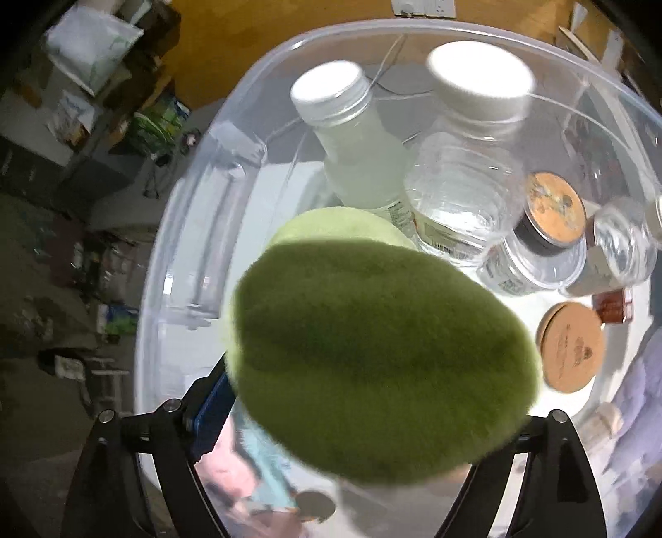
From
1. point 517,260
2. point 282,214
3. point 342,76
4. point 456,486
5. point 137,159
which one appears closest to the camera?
point 342,76

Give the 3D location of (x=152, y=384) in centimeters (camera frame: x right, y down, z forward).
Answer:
(-35.4, 19.3, 37.6)

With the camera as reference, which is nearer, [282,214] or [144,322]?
[282,214]

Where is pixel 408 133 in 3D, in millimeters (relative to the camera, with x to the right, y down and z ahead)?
(113, -232, 329)

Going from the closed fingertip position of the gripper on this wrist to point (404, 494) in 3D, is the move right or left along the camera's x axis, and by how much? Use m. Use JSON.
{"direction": "right", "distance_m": 0.085}

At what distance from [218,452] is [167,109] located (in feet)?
4.226

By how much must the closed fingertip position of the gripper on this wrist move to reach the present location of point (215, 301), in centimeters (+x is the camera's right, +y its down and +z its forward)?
(-17.6, -1.2, 21.9)

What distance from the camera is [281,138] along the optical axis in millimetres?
389

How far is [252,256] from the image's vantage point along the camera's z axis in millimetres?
340

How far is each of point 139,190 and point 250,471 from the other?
124.8 cm

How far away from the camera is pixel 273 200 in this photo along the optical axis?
346 millimetres

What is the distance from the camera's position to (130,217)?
88.1 cm

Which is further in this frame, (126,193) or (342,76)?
(126,193)

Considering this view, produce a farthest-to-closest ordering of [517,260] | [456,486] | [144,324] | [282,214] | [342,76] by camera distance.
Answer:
[144,324] > [282,214] > [456,486] > [517,260] > [342,76]

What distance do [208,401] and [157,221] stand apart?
3.186 ft

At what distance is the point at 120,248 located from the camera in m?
1.529

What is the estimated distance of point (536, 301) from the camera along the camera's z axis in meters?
0.207

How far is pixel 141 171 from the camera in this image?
93.5 cm

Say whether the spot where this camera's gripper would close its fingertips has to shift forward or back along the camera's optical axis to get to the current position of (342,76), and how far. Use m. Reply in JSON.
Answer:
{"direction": "back", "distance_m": 0.021}

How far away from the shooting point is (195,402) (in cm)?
7.4

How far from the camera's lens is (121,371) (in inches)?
59.42

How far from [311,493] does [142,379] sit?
1.289ft

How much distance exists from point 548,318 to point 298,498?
0.384 meters

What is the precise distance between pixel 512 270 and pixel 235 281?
33.0 cm

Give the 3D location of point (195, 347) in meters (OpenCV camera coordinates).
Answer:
(-0.217, 0.097, 0.348)

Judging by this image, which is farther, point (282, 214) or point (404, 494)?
point (282, 214)

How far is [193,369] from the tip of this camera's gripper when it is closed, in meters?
0.320
